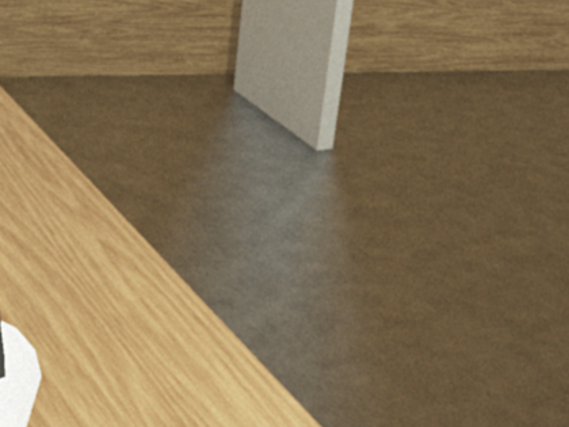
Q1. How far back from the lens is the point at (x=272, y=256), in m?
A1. Close to 2.8 m.

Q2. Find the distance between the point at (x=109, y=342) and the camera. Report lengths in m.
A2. 0.9 m, roughly.

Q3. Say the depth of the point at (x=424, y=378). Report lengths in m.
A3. 2.4 m or so.

